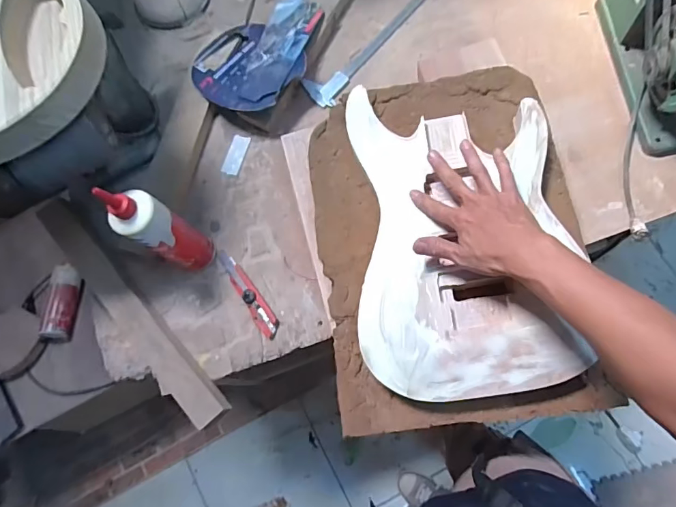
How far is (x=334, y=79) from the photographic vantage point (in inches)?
33.14

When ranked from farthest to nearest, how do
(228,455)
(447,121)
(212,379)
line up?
(228,455), (212,379), (447,121)

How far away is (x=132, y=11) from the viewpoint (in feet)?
3.152

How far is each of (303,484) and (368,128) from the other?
3.653ft

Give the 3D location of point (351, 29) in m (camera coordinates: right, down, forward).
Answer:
(0.030, -0.408, 0.862)

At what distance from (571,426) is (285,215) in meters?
1.046

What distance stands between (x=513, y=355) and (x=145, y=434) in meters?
1.305

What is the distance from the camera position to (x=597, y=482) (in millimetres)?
1171

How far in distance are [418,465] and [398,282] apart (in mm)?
908

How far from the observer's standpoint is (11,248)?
1286 mm

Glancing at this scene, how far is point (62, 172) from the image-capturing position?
60.3 cm

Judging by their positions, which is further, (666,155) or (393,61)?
(393,61)

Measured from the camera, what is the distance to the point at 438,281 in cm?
56.1

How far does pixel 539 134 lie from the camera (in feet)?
1.943

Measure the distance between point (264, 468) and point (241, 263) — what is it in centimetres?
85.3

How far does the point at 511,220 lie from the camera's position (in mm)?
489

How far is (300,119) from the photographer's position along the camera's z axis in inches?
33.04

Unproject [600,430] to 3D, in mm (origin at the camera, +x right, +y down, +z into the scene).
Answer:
(761, 513, 1211)

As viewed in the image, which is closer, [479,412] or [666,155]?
[479,412]

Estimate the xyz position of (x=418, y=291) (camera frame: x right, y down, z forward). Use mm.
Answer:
(103, 49, 560)

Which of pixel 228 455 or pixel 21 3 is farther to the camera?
pixel 228 455

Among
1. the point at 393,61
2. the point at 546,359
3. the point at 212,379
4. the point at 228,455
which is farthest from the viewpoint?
the point at 228,455

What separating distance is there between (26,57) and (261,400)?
106.6 centimetres
